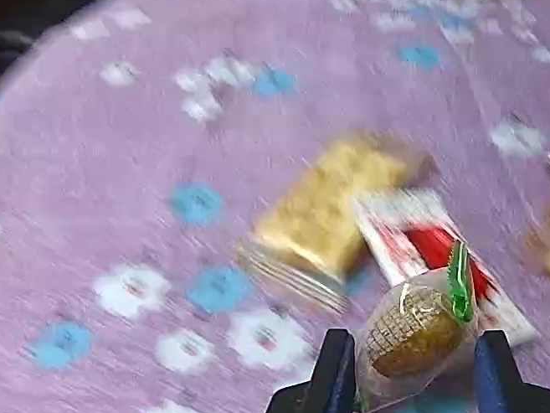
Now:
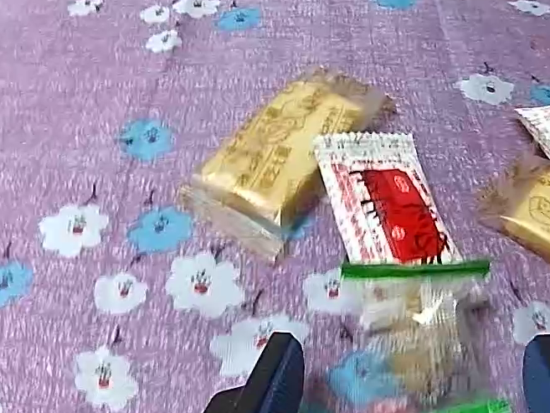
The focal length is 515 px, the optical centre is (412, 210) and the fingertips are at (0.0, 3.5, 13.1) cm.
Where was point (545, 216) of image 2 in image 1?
out of view
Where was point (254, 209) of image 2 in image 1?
[312, 266]
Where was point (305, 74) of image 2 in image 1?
[344, 133]
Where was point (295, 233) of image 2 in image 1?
[351, 287]
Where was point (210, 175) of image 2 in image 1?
[264, 235]
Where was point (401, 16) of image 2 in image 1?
[428, 72]
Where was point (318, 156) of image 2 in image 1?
[356, 214]
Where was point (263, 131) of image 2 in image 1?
[311, 191]
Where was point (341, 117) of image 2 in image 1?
[385, 175]
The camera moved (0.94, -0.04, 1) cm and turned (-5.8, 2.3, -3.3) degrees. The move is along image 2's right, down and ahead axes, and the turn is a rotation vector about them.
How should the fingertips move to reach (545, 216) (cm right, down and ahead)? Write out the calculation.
In image 1: out of view, so can't triangulate
Depth by eye ≈ 17.7 cm
Right of the camera = (x - centre x) · depth / focal length = (545 - 412) · 17.7 / 515 = 4.6 cm
Down from the camera = (y - centre y) · depth / focal length = (216 - 210) · 17.7 / 515 = 0.2 cm
Offset = (right, down, depth) - fingertips = (4.6, 0.2, 17.7) - (0.0, 3.5, 13.1) = (4.6, -3.3, 4.6) cm
Between the fingers? no
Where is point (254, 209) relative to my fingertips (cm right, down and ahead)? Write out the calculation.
In image 1: (312, 266)
Lens distortion: too large to triangulate
Depth by eye ≈ 16.1 cm
Right of the camera ≈ -5.1 cm
Down from the camera ≈ 0.0 cm
Offset = (right, down, depth) - fingertips = (-5.1, 0.0, 16.1) - (0.0, 3.5, 13.1) = (-5.1, -3.5, 3.0) cm
Between the fingers? no
